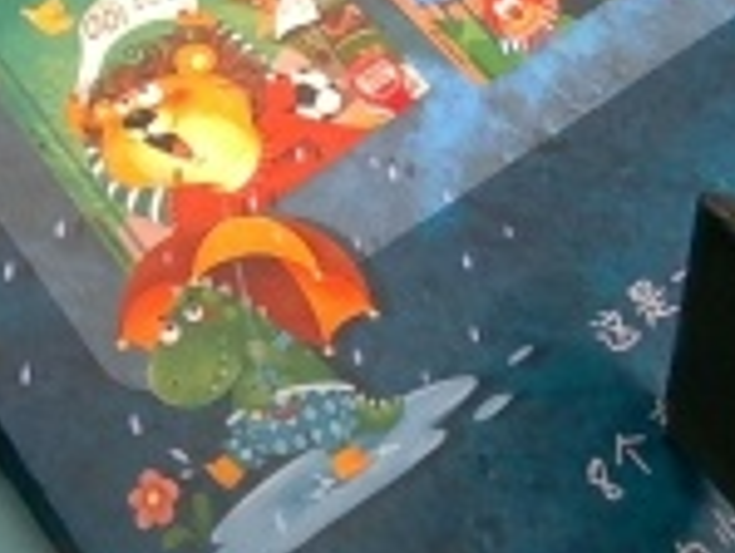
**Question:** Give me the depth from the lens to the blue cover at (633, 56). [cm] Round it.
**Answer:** 12 cm.

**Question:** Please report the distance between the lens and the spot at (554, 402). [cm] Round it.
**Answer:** 10 cm.

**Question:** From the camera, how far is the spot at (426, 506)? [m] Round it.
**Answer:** 0.09 m.

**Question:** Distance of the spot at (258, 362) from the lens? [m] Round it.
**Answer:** 0.09 m.

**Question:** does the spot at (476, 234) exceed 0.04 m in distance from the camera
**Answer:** Yes.

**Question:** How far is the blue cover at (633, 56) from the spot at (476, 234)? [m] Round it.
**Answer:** 0.03 m.

